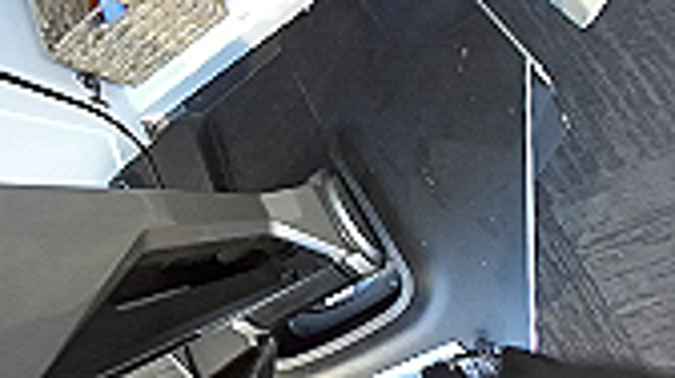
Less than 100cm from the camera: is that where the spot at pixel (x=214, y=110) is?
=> Yes
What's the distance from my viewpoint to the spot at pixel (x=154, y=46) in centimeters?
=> 75.2cm
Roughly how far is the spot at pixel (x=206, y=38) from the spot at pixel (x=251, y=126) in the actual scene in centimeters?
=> 37.0cm
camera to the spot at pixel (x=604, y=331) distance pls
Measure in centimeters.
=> 58.4cm
